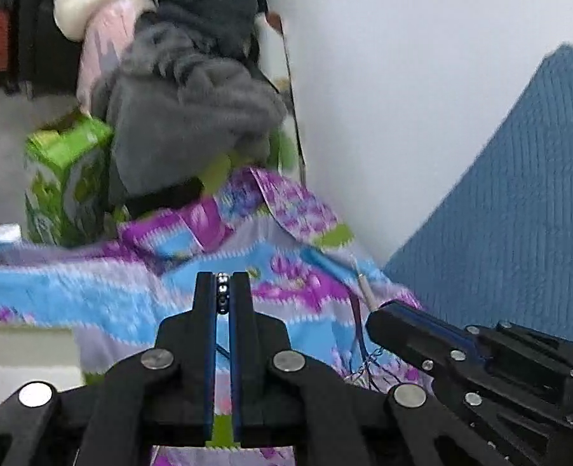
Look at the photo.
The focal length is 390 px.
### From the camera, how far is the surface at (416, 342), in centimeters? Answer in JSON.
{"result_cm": 16.3}

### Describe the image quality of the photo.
The photo is somewhat soft and blurry, though bright enough to make out the scene.

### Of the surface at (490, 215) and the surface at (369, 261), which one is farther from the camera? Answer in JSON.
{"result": "surface at (369, 261)"}

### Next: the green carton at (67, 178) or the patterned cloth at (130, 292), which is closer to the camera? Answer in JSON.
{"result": "patterned cloth"}

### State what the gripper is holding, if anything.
The gripper does not appear to be holding anything.

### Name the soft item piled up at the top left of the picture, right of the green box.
A bundle of grey fabric

